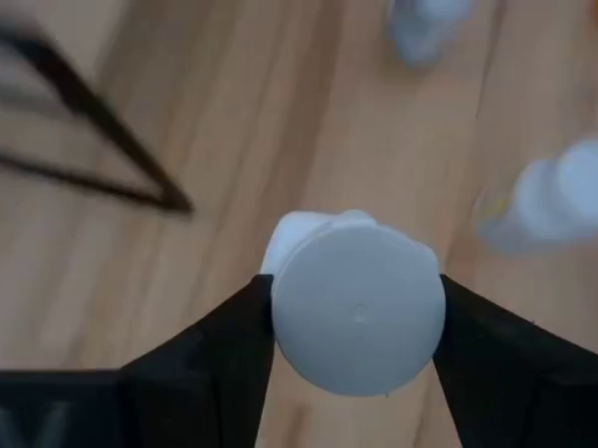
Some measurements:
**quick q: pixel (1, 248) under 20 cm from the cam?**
No

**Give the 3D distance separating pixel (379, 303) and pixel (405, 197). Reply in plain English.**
The real-world distance between pixel (379, 303) and pixel (405, 197) is approximately 21.5 cm.

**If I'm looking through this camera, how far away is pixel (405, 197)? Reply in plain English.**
Looking through the camera, pixel (405, 197) is about 29.2 cm away.

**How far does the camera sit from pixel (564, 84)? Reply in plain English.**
The estimated depth of pixel (564, 84) from the camera is 31.4 cm.

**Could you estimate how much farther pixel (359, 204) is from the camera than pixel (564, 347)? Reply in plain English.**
From the viewpoint, pixel (359, 204) is farther than pixel (564, 347) by approximately 22.5 cm.

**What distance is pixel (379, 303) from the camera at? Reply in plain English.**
Pixel (379, 303) appears at a camera distance of 8.9 cm.

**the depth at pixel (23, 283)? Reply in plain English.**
From where the picture was taken, pixel (23, 283) is about 27.5 cm away.

